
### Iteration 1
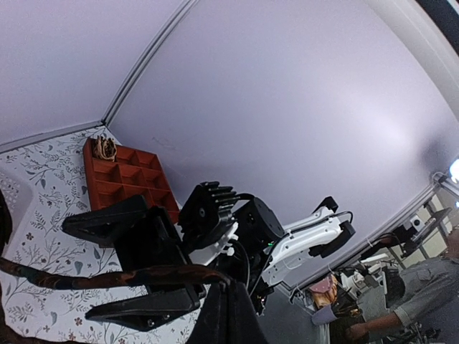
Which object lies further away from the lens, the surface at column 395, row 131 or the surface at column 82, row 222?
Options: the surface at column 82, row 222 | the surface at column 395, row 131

the surface at column 395, row 131

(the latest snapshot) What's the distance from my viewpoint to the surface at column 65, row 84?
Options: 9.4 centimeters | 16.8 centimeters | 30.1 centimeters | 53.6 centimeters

53.6 centimeters

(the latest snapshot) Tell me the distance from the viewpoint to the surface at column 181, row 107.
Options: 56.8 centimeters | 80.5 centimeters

80.5 centimeters


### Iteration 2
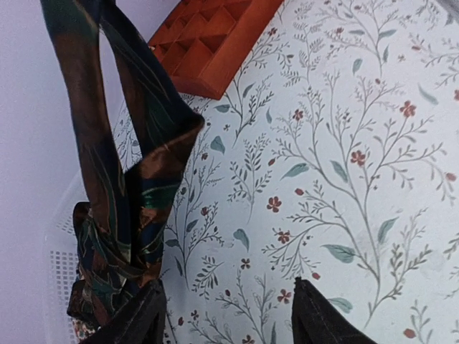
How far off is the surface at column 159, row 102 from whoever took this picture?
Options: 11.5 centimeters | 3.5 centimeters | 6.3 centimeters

11.5 centimeters

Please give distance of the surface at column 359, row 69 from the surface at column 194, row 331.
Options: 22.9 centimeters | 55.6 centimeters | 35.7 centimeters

35.7 centimeters

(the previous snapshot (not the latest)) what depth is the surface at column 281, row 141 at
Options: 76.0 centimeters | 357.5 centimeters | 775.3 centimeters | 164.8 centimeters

76.0 centimeters

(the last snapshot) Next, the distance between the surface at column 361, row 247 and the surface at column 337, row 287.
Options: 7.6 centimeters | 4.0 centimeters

4.0 centimeters

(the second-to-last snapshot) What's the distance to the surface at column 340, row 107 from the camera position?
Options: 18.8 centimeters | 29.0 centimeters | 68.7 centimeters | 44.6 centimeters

68.7 centimeters

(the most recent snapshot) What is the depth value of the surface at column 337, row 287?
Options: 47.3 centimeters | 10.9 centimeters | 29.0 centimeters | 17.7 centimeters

17.7 centimeters

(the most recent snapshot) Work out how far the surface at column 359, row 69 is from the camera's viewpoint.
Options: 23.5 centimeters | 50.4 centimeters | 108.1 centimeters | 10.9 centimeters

23.5 centimeters

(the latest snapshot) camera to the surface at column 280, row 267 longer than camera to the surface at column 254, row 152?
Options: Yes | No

No

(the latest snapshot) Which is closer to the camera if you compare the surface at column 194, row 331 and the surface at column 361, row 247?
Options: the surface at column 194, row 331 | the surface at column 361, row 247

the surface at column 361, row 247

